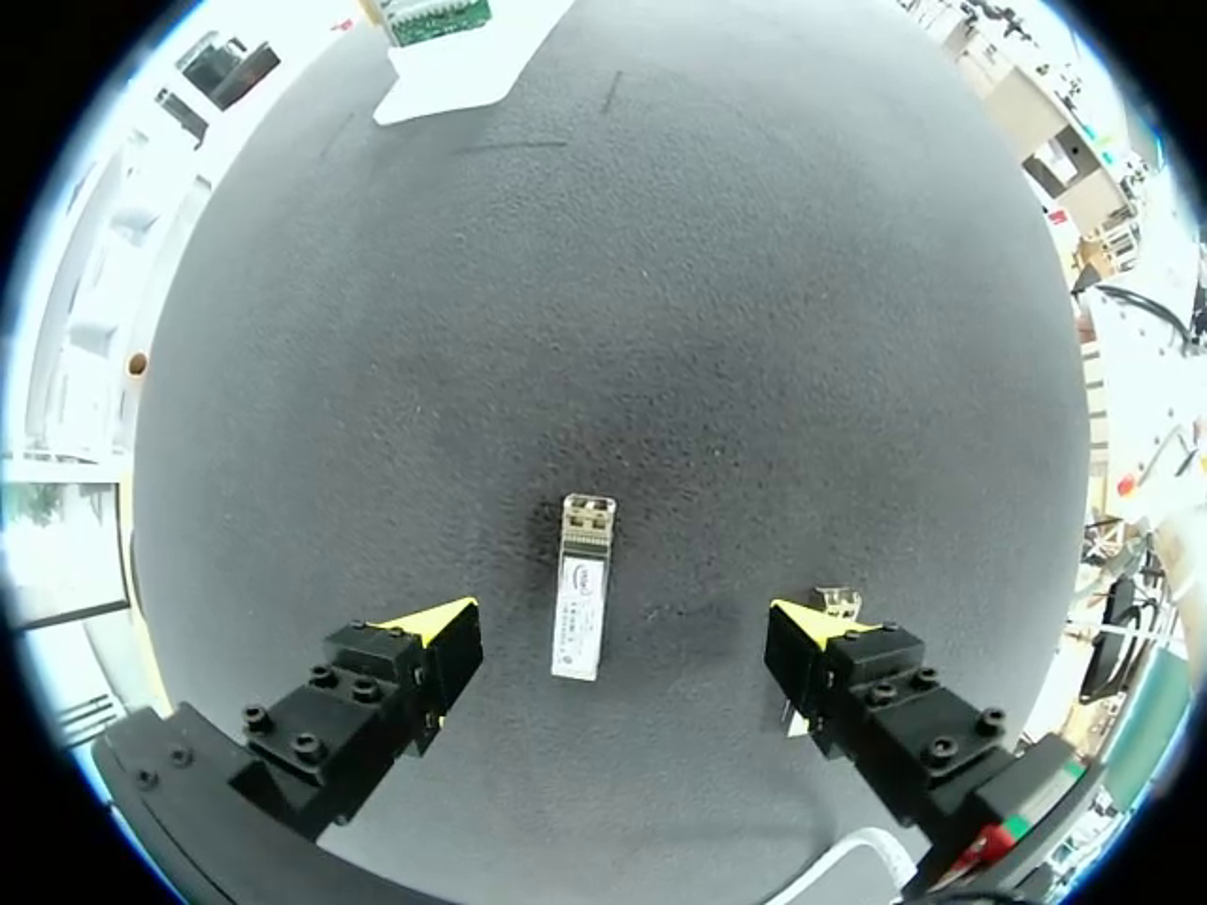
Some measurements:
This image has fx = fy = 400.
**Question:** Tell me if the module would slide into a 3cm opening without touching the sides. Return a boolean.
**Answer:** True

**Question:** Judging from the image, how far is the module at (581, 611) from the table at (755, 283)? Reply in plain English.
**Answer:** It comes to 11.7cm.

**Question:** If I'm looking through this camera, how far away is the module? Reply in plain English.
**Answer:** 10.6cm, roughly.

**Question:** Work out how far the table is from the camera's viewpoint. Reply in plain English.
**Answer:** Approximately 11.9cm.

